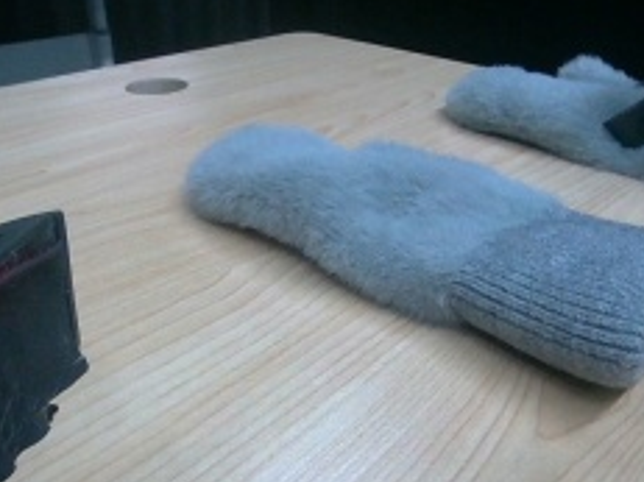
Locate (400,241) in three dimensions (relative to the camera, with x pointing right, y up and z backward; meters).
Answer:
(0.029, 0.000, -0.223)

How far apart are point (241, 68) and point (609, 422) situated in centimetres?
44.1

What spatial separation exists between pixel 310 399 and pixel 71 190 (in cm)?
19.2

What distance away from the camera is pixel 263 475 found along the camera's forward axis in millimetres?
158

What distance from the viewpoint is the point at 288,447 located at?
0.547 feet

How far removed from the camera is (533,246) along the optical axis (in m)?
0.20

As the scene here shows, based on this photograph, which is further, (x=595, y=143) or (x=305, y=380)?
(x=595, y=143)

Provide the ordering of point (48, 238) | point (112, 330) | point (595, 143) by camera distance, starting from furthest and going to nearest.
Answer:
point (595, 143) → point (112, 330) → point (48, 238)

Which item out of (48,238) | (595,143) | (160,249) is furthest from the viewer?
(595,143)

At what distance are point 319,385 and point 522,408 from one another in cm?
6.1

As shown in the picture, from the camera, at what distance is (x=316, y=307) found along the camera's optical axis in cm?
22.4

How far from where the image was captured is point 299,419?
0.18m

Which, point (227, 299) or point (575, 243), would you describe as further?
point (227, 299)

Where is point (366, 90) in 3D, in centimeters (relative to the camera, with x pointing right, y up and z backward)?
(3.5, 11.9, -47.3)

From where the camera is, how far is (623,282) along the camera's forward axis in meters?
0.18

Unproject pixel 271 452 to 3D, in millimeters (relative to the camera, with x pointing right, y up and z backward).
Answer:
(-14, -57, -165)

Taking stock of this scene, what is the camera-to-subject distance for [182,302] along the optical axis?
8.86 inches

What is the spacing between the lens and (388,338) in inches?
8.23

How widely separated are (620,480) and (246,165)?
0.18 metres

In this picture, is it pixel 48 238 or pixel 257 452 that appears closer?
pixel 48 238

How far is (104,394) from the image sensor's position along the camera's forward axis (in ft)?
0.60

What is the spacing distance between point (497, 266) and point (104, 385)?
0.13 meters

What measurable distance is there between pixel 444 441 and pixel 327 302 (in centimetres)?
7.3
